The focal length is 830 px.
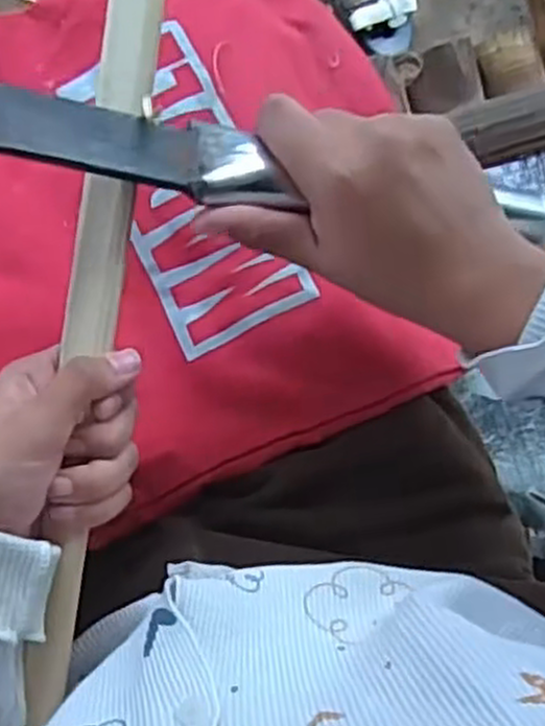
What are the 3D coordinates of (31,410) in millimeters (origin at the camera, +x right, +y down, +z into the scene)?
(-97, 19, 325)

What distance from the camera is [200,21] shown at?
485mm

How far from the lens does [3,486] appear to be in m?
0.320

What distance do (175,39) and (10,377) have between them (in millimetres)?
233

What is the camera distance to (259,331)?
1.466 ft

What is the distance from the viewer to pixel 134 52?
0.350 metres

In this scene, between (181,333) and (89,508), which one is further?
(181,333)

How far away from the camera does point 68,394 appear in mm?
327

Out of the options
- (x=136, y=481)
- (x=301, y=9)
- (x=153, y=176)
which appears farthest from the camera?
(x=301, y=9)

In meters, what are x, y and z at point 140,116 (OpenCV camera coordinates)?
(-0.056, -0.102, 0.352)

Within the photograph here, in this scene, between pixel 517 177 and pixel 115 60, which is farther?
pixel 517 177

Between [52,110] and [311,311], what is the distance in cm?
17.3

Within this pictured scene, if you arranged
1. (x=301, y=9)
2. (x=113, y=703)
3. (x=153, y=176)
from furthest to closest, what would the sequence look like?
(x=301, y=9) > (x=153, y=176) > (x=113, y=703)

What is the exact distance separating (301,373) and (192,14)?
0.715ft

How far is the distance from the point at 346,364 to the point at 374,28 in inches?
32.78

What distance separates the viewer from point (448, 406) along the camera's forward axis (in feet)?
1.636

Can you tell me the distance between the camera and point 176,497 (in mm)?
420

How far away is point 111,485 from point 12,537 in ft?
0.152

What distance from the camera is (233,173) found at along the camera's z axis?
351mm

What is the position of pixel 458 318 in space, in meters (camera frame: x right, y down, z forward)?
(0.078, -0.018, 0.365)

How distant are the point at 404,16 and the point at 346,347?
2.771 feet

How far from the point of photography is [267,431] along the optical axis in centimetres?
43.1
